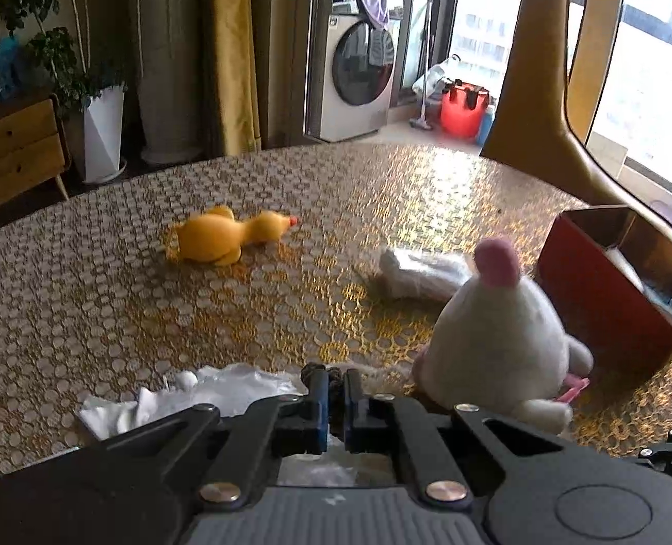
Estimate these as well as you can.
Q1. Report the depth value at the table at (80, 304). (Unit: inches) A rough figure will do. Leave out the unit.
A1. 11

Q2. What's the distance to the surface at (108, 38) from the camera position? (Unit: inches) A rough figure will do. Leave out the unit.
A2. 46

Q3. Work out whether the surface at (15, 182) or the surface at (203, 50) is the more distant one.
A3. surface at (203, 50)

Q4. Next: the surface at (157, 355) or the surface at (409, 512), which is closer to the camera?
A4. surface at (409, 512)

